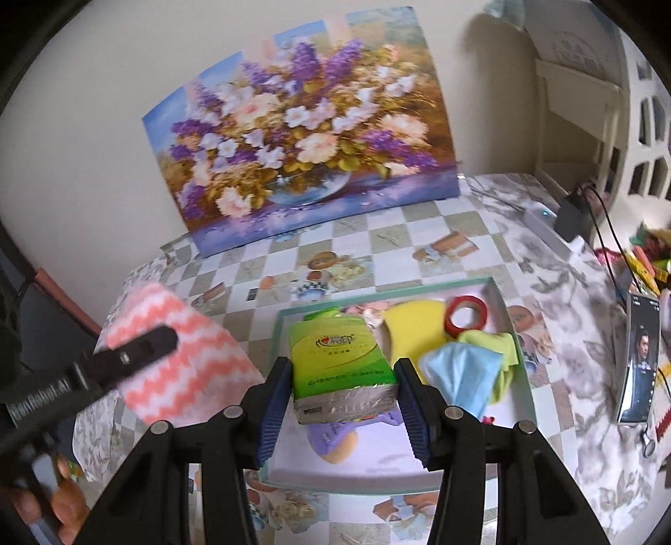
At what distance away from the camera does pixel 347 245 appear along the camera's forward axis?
0.434 metres

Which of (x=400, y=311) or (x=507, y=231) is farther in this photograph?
(x=507, y=231)

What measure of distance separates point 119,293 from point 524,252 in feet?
3.714

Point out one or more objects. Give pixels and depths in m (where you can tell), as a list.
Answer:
- yellow-green cloth (495, 342): 0.215 m
- green tissue pack (340, 361): 0.117 m
- yellow sponge (413, 325): 0.278 m
- phone (640, 356)
- shallow green-rimmed tray (522, 380): 0.213 m
- red tape roll (466, 317): 0.295 m

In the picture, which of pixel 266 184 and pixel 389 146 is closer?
pixel 389 146

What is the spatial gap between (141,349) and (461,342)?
242 millimetres

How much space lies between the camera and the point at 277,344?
0.338 meters

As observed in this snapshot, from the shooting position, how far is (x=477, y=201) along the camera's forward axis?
40.8 centimetres

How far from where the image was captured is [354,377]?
4.27 inches

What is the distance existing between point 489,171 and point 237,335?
2.020ft

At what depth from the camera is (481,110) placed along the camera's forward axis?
0.368m

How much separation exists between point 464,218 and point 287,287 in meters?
0.323

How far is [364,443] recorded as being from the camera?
245 mm

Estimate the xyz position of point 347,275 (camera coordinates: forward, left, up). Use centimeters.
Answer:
(39.4, -1.2, 3.1)

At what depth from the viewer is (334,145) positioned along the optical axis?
398mm

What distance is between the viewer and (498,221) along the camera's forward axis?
37.0 centimetres

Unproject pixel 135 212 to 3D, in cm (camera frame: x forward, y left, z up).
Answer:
(55.8, 60.8, 24.6)
